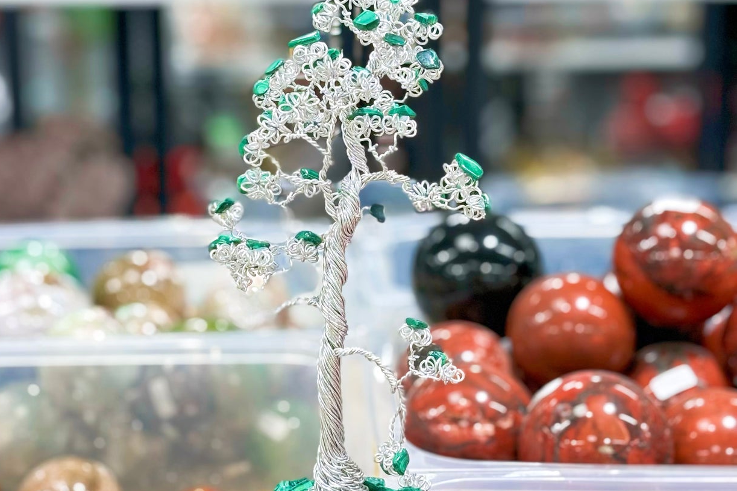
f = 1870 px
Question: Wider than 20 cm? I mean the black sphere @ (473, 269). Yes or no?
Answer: no

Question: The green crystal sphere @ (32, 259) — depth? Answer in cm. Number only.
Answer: 102

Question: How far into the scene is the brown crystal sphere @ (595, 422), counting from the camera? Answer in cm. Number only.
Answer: 80

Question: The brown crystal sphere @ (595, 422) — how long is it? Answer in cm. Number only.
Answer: 6

